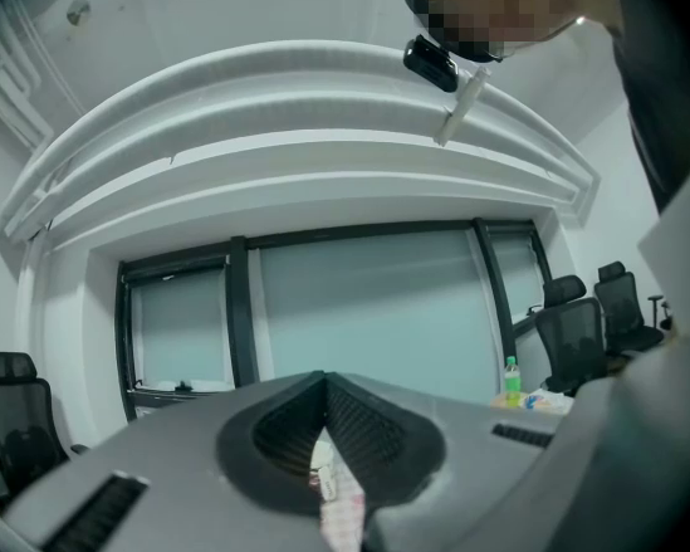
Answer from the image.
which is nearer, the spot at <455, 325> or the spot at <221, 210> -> the spot at <221, 210>
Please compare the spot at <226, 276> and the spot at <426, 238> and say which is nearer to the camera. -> The spot at <226, 276>, I think.
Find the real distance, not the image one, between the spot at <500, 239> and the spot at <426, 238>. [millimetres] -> The distance is about 779 mm.
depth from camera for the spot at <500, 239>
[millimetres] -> It's about 1365 mm away.
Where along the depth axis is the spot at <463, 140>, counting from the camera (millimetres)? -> Its depth is about 772 mm.
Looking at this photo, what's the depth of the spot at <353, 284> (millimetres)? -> Depth: 1070 mm.
